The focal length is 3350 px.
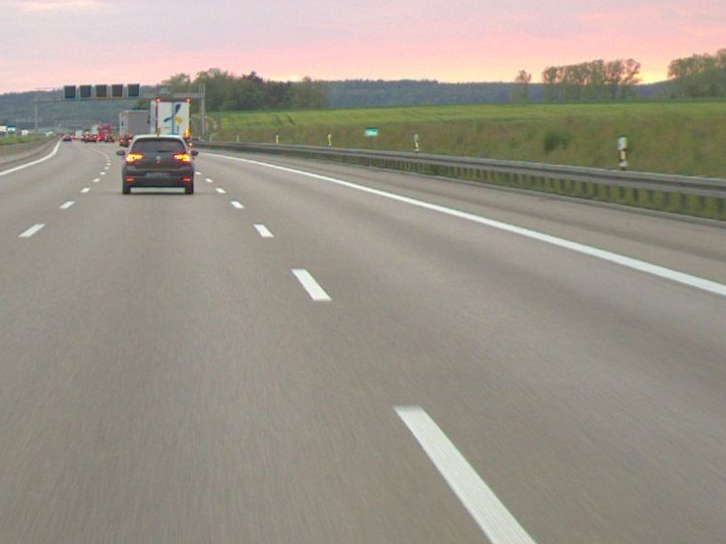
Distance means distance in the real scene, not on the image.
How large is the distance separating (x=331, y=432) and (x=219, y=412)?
1295mm

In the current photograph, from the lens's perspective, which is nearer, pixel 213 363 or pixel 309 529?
pixel 309 529

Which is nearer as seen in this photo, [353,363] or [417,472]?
[417,472]

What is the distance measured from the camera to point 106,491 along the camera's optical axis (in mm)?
14365

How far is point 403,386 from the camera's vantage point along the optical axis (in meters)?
20.2

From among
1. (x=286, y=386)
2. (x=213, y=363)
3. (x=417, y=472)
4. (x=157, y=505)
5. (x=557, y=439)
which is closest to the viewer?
(x=157, y=505)

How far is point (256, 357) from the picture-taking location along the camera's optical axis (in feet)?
74.9

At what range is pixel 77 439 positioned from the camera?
16814mm

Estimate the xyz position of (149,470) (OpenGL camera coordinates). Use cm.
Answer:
(-97, -89, -1520)

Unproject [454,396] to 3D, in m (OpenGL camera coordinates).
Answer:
(0.54, -0.72, -19.70)

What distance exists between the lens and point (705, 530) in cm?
1318

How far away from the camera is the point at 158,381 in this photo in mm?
20733

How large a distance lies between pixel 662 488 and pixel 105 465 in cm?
265

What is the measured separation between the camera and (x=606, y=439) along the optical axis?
671 inches

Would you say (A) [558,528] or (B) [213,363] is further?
(B) [213,363]

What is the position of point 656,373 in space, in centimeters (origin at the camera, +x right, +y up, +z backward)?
(186, -64, -2139)

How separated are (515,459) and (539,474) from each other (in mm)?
713

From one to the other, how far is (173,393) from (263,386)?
2.03ft

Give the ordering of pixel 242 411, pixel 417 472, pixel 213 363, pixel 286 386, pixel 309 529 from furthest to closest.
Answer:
pixel 213 363
pixel 286 386
pixel 242 411
pixel 417 472
pixel 309 529

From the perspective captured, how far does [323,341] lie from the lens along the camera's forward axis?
2480cm

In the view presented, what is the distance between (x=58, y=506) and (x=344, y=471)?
1.87 m

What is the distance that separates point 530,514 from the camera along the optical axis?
44.8 feet

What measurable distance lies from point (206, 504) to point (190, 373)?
7307mm
